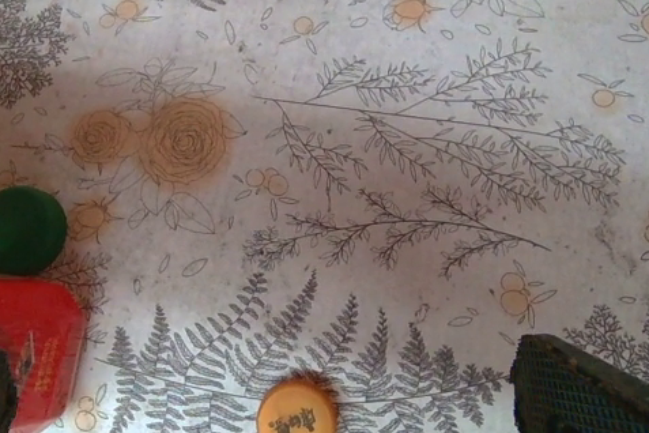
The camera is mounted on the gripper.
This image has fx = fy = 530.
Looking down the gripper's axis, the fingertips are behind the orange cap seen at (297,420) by 6.4 cm.
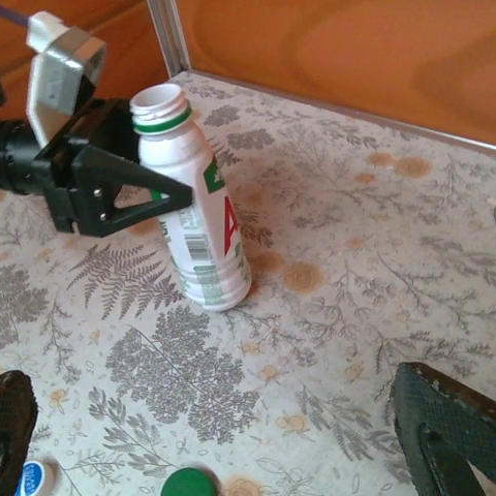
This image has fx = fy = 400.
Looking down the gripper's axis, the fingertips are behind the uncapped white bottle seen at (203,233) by 21.5 cm.
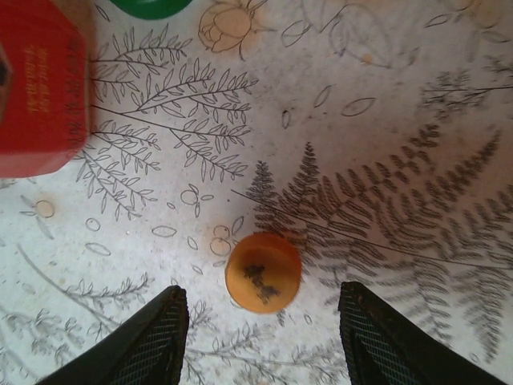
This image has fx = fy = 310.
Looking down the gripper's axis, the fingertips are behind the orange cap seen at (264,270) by 1.9 cm.
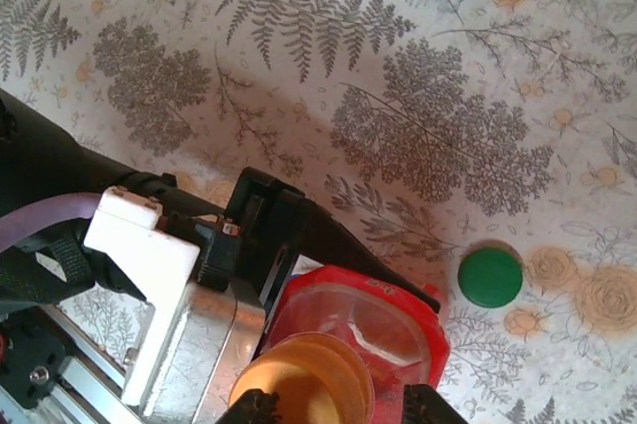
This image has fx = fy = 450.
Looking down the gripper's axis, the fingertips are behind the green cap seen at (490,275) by 18.4 cm.
